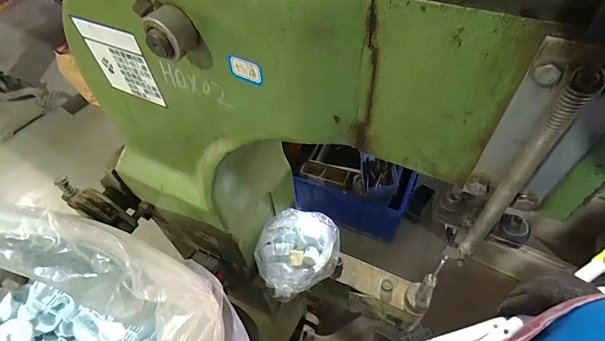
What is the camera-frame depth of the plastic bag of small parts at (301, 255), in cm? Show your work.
Edge pixels: (287, 208), (287, 301)
Physical span across the line of sight ≈ 14.4 cm
Span in pixels = 301 − 208 = 93 px
Focal length ≈ 350 px
Distance from the camera = focal length × physical span / span in pixels = 350 × 14.4 / 93 = 54.2 cm
